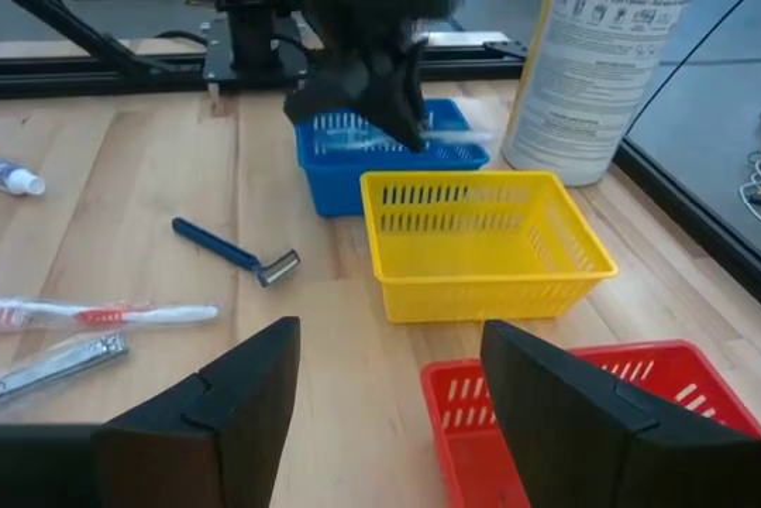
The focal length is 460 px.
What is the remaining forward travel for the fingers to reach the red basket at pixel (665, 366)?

11.5 cm

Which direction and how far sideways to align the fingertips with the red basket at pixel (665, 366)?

right: 15.8 cm

